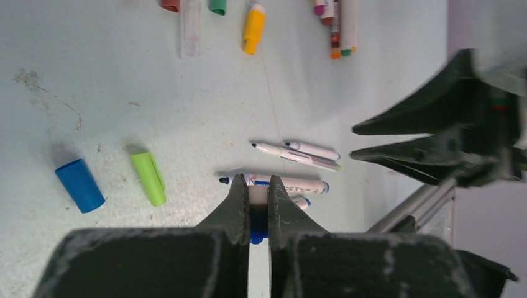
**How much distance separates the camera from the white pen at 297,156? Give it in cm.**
28.8

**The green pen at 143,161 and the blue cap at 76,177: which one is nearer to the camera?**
blue cap

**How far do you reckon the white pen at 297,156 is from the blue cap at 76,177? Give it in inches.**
7.7

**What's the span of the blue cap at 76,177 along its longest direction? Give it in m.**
0.032

